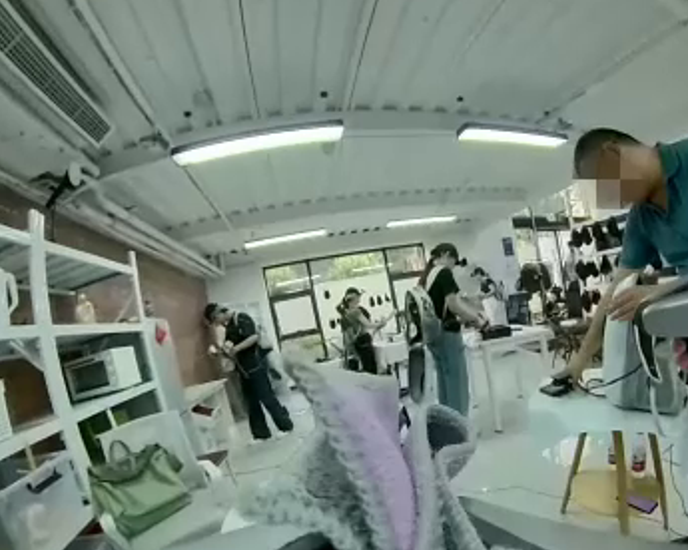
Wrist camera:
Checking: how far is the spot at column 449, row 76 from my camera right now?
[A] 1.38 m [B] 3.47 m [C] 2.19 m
C
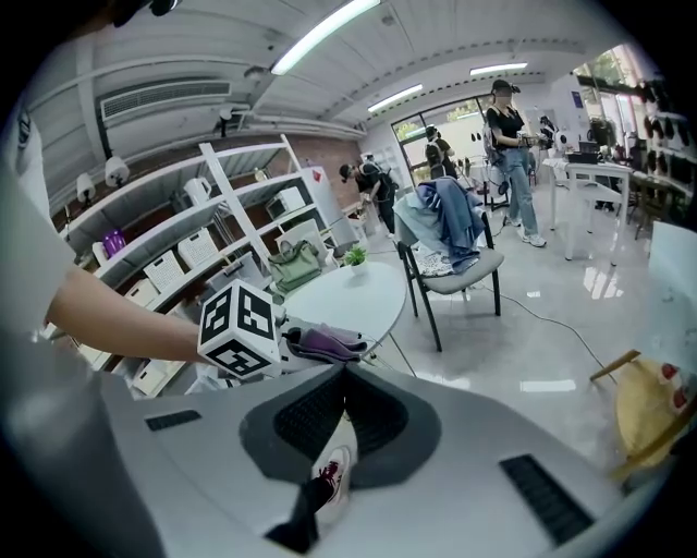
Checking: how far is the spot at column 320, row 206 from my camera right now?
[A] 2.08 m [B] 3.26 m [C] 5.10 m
A
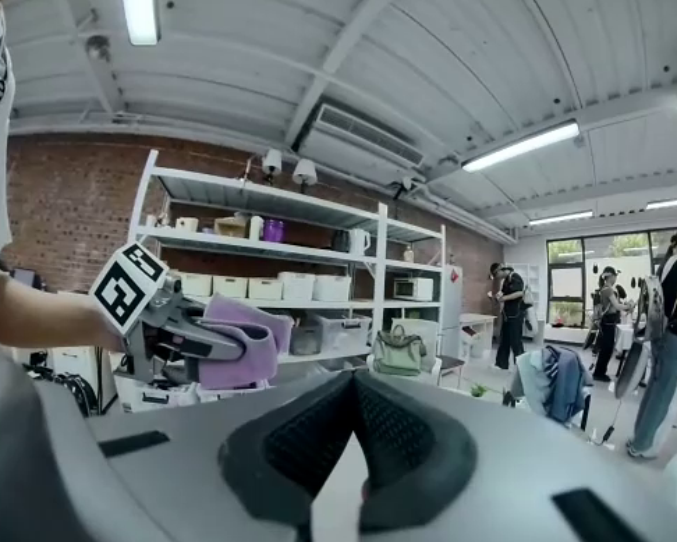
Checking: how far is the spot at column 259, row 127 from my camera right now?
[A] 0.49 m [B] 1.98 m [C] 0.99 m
B
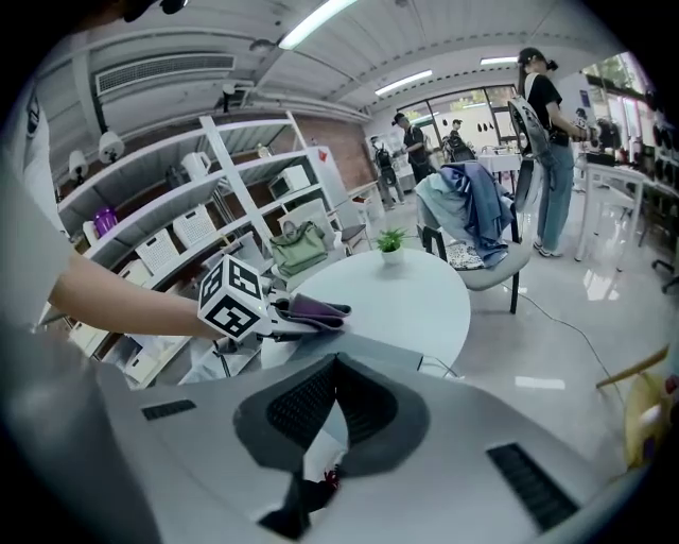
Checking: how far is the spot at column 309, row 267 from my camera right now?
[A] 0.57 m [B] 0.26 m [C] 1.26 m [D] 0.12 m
C
